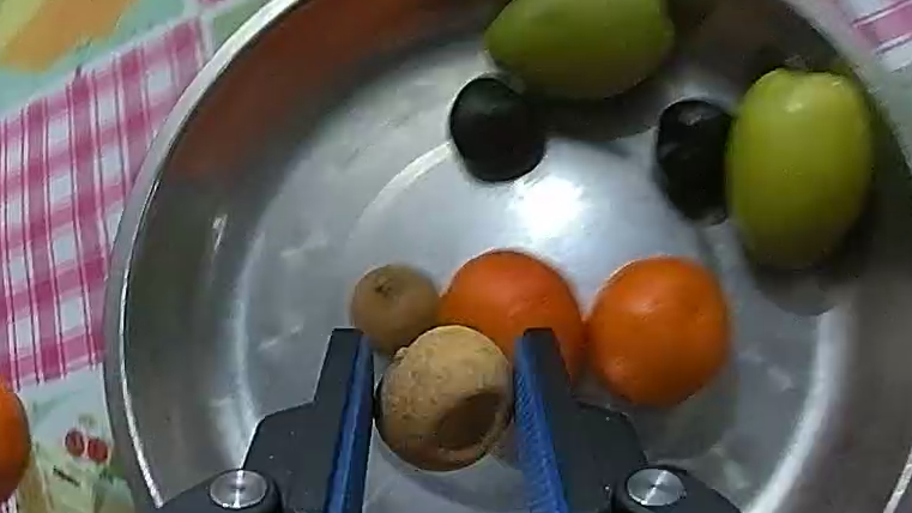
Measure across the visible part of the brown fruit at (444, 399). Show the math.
Real size ≈ 2.7 cm
Endpoints: (432, 473), (458, 324)
Apparent size = √((458 - 432)² + (473 - 324)²) = 151 px
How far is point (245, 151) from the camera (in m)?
0.239
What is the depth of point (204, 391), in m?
0.214
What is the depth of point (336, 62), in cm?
24.5
